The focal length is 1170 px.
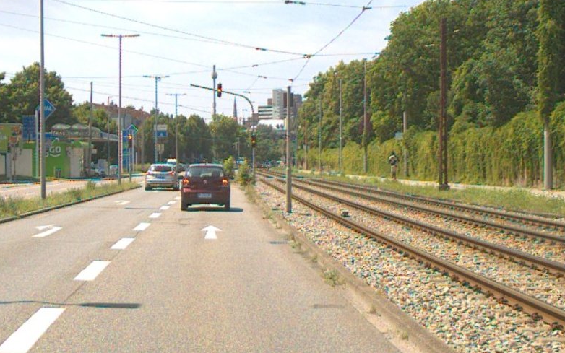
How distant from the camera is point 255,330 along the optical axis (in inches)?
408

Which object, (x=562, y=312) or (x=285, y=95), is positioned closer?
(x=562, y=312)

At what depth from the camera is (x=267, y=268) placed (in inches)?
660

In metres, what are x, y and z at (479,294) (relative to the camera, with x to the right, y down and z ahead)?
(2.10, 1.21, 12.65)

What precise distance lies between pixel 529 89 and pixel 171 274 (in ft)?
153

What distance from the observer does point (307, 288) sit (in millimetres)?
13841

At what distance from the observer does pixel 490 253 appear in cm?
1912

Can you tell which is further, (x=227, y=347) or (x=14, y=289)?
(x=14, y=289)

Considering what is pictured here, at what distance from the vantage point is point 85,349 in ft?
30.3

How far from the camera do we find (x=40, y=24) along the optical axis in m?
40.3

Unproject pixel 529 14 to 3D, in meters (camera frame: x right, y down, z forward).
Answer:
(12.40, -7.79, 59.40)

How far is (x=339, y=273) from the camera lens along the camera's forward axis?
15.7m

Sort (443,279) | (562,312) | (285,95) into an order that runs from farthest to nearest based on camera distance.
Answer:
1. (285,95)
2. (443,279)
3. (562,312)

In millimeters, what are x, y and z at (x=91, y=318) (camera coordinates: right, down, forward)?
(-1837, 1303, 11126)

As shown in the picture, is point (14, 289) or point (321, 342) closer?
point (321, 342)

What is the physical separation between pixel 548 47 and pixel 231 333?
42.7 meters

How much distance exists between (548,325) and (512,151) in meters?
48.2

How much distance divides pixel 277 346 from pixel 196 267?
286 inches

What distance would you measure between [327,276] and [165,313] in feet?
14.3

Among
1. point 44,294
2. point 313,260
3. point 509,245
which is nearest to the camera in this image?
point 44,294

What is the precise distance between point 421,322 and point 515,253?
8327 millimetres

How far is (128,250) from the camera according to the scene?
19.9 metres

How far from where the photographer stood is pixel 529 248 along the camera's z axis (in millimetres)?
19715
